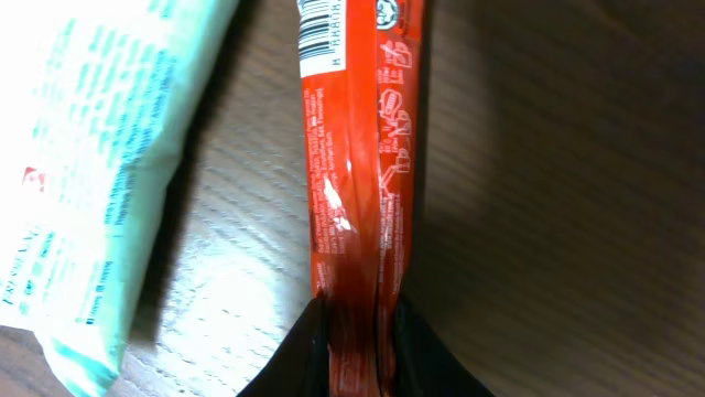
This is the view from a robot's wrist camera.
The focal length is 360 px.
Q: distance camera the point at <89, 20>
Measure in centimetres.
A: approx. 7.2 cm
Q: The point at <686, 27>: less than 20 cm from camera?
A: yes
Q: How far away does the point at <260, 267> sit from the point where this was shot? Measure in centimetres.
A: approx. 9.9 cm
Q: How far away from the viewer does the point at <320, 202> sit? Measure in centimetres.
A: approx. 8.7 cm
Q: What depth does the camera see the point at <610, 361> at? Measure in centimetres.
A: approx. 9.6 cm
Q: Estimate the camera's range to the point at <542, 92>. Measure in centimetres.
A: approx. 9.2 cm
